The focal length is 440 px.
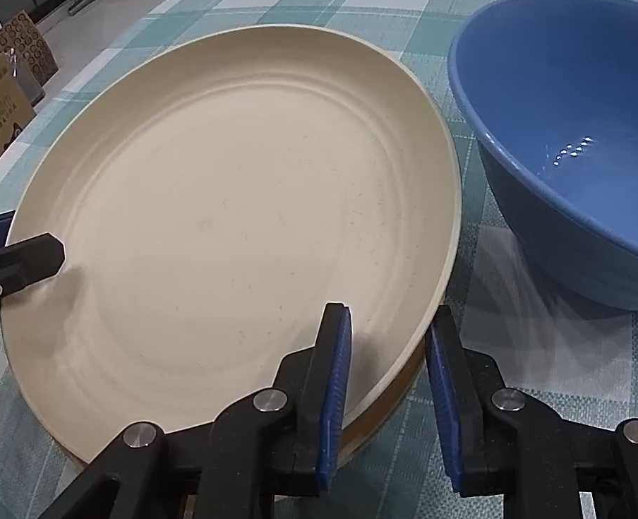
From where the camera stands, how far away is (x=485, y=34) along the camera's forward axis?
5.88 inches

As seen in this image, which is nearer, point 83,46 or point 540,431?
point 540,431

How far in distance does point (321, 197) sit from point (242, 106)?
65 mm

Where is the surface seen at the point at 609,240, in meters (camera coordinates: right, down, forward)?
(0.067, -0.003, 0.085)

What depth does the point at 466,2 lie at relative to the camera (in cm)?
31.8

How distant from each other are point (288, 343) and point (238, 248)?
0.142ft

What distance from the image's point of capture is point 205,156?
7.30 inches

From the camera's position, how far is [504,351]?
0.159 m

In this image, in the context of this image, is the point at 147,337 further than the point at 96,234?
No

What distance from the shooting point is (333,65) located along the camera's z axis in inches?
6.77

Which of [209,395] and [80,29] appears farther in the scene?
[80,29]

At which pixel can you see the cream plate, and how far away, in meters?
(224,219), 0.170 meters

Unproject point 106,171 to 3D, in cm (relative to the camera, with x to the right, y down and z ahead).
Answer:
(-10.7, -4.0, 19.5)

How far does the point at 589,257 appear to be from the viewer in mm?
101

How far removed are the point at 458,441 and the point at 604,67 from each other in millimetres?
197

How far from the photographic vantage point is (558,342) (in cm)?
15.5

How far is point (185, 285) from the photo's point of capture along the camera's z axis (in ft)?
0.531

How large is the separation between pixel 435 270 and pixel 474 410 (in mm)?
51
